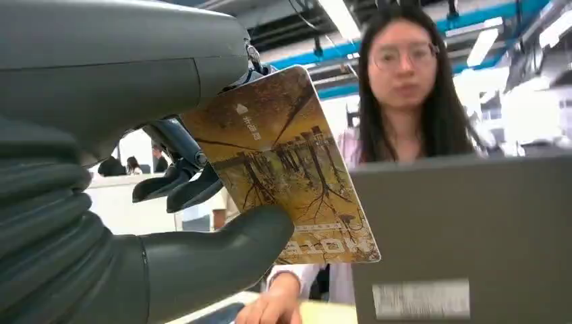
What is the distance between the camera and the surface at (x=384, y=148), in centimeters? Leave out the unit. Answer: 61.8
